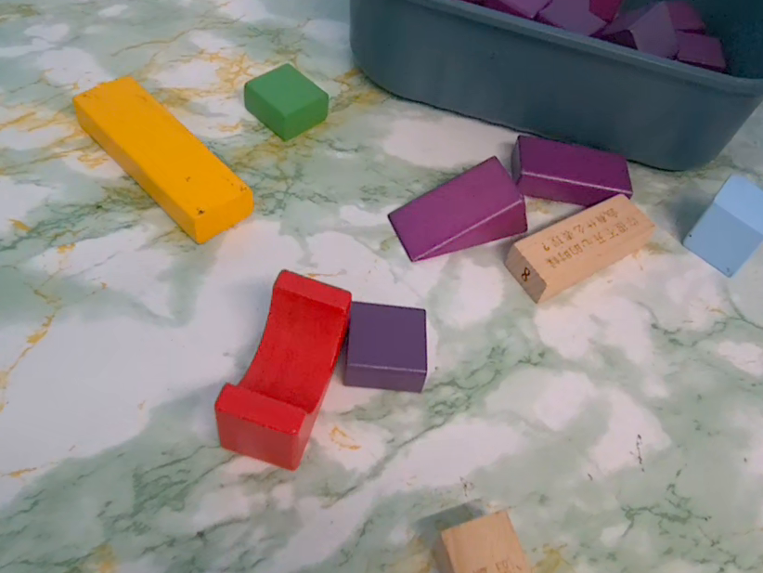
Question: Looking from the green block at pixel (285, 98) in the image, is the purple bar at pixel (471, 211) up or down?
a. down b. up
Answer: a

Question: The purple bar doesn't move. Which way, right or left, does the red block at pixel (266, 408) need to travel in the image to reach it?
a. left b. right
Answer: b

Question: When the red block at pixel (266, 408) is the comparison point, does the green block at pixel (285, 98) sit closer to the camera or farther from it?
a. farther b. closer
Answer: a

